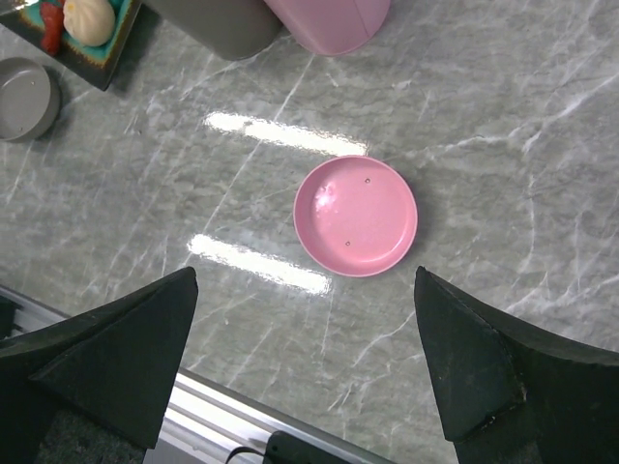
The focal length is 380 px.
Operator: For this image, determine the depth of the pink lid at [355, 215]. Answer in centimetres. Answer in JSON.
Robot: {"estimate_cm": 36.2}
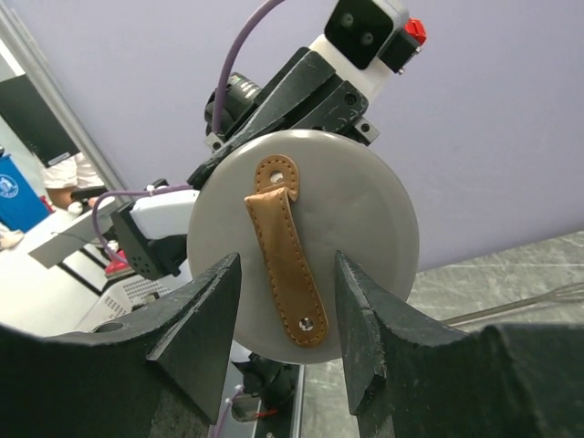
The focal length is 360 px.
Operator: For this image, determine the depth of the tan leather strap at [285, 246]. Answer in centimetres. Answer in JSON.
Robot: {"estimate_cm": 15.0}
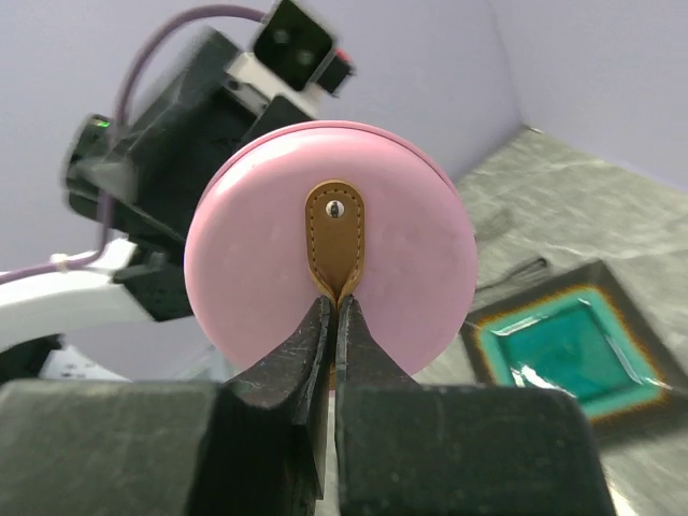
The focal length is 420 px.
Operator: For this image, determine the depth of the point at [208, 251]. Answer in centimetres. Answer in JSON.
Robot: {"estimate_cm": 14.0}
